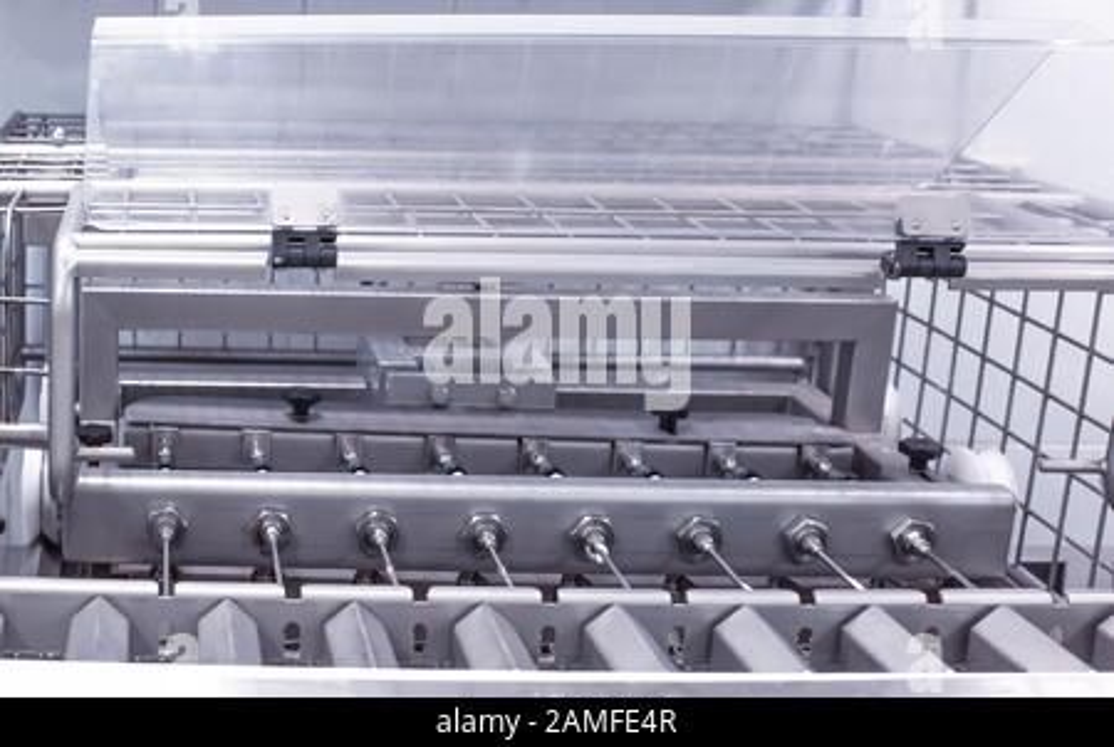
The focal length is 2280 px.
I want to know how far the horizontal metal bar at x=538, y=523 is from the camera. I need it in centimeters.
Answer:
196.6 cm, roughly.
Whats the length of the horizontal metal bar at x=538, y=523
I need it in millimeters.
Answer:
I'd guess 807 mm.
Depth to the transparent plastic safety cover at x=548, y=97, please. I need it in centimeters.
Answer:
203.3 cm.
